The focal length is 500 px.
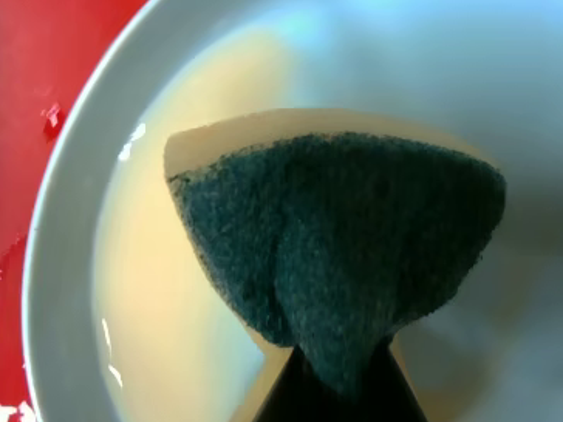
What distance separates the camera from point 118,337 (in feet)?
0.401

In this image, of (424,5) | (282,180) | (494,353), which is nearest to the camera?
(282,180)

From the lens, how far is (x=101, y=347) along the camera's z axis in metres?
0.121

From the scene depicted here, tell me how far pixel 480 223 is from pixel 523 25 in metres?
0.055

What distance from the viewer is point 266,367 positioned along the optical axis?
124 mm

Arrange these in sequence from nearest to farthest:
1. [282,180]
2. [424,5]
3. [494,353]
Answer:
1. [282,180]
2. [424,5]
3. [494,353]

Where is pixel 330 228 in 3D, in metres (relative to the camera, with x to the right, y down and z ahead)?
(0.007, 0.002, 0.074)

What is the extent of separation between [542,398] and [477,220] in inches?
2.89

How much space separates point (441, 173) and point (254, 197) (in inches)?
1.13

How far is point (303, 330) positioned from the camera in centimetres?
7.7

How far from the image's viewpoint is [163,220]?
0.119 metres

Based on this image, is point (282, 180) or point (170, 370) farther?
point (170, 370)

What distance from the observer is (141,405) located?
0.126 meters

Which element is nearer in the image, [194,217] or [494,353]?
[194,217]

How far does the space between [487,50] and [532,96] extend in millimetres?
16

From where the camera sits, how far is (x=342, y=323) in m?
0.076

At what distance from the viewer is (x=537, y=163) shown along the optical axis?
11.5 centimetres

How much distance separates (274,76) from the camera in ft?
0.356

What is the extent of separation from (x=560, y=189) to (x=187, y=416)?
10.8 centimetres

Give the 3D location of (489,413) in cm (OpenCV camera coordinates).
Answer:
(5.2, 5.1, 12.2)

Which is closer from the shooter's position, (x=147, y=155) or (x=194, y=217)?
(x=194, y=217)

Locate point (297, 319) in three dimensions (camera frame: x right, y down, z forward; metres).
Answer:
(0.003, 0.016, 0.077)

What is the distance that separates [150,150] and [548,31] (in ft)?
0.303
